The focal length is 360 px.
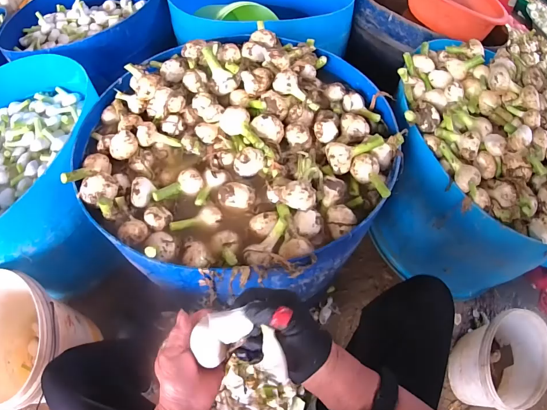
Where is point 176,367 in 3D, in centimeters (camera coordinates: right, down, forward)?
(-9.5, 16.4, 32.3)

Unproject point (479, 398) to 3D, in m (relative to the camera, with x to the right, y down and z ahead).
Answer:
(0.499, 0.398, 0.620)

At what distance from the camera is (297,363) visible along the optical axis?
320mm

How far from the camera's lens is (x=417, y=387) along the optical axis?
0.450m

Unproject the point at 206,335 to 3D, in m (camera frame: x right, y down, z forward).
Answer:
(-0.066, 0.133, 0.340)

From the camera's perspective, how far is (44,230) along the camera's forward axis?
0.583m

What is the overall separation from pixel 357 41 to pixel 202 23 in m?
0.481

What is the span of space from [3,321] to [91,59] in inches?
27.28

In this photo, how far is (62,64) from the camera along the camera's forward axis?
2.276 feet

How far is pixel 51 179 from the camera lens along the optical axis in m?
0.535

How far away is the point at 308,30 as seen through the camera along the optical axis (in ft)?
2.629

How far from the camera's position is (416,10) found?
0.908 meters

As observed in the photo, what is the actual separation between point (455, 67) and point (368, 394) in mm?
660

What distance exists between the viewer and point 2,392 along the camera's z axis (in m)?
0.531

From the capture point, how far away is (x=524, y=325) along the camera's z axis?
0.677 meters
